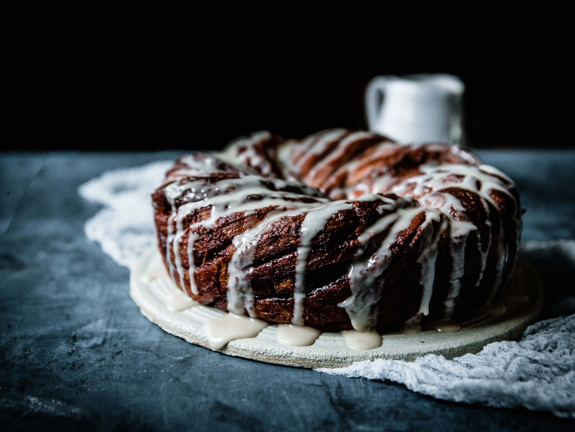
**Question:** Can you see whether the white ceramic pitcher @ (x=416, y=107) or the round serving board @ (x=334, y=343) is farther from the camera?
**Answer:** The white ceramic pitcher

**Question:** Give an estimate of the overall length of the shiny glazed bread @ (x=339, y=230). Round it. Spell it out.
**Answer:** Twenty-four centimetres

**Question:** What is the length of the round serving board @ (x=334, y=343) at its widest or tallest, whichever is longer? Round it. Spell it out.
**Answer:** Twenty-five centimetres

